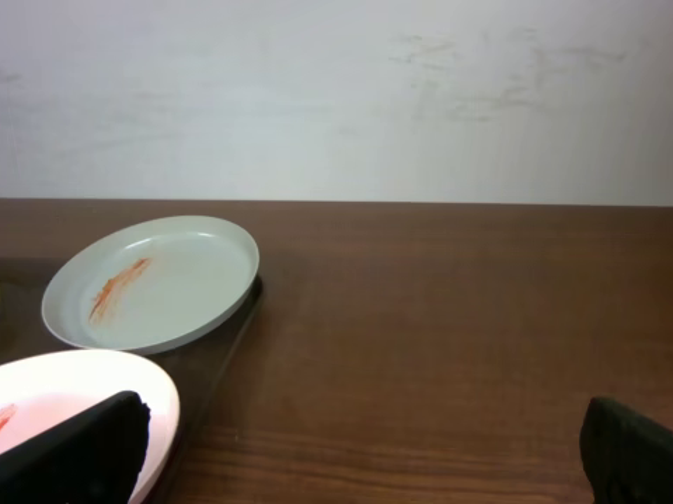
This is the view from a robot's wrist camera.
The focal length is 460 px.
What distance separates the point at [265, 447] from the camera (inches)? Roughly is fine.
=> About 11 inches.
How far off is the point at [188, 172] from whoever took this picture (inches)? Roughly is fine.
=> 26 inches or so.
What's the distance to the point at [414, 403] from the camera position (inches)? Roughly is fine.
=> Somewhere near 12 inches.
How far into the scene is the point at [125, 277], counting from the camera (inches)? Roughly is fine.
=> 18 inches.
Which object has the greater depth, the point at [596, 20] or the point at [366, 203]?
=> My answer is the point at [366, 203].
